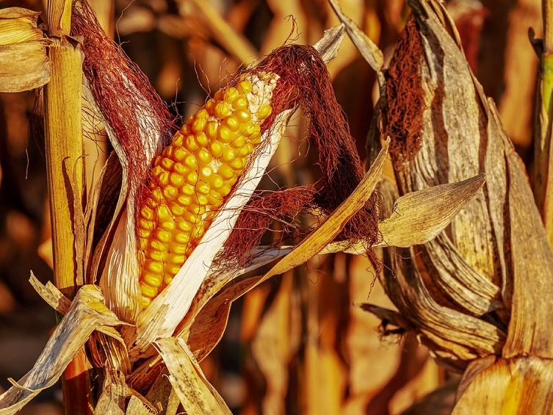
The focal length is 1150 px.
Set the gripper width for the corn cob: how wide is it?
About 4.8 cm

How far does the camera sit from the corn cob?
About 70.0 cm

